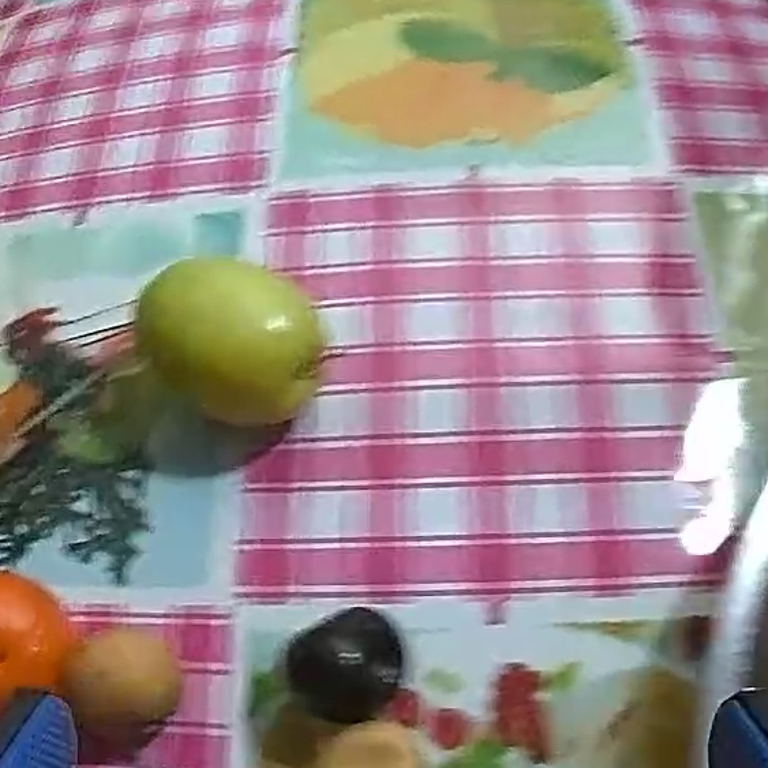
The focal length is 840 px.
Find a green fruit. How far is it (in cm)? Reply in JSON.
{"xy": [227, 333], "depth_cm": 18.1}
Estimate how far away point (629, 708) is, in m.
0.174
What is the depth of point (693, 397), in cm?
20.0
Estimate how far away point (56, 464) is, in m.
0.211
